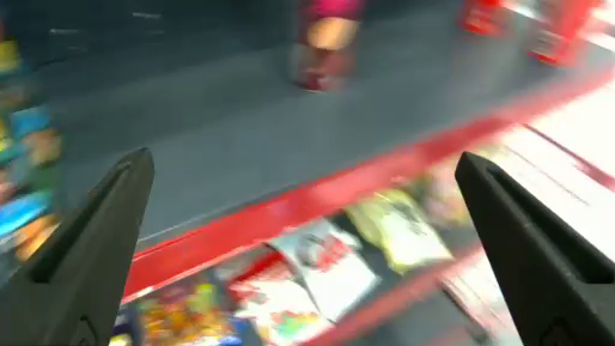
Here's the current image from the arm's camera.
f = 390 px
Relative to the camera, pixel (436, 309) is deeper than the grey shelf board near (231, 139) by 76.4 cm.
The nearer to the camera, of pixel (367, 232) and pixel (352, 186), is pixel (352, 186).
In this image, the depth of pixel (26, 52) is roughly 45.4 cm.
